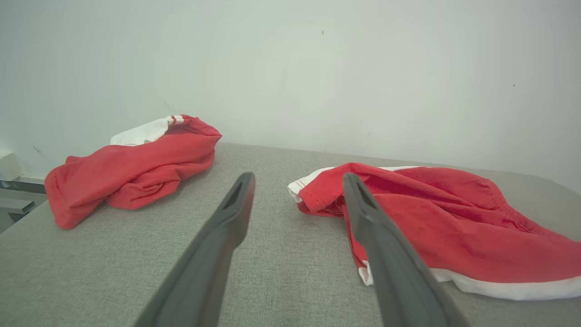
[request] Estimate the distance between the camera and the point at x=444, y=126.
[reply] 647 millimetres
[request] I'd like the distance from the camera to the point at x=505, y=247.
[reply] 228 millimetres
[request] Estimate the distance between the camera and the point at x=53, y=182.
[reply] 298 millimetres
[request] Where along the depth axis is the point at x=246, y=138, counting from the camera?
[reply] 660 millimetres
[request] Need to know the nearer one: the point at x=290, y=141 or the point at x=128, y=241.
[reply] the point at x=128, y=241
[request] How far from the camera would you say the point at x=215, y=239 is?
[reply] 73 millimetres
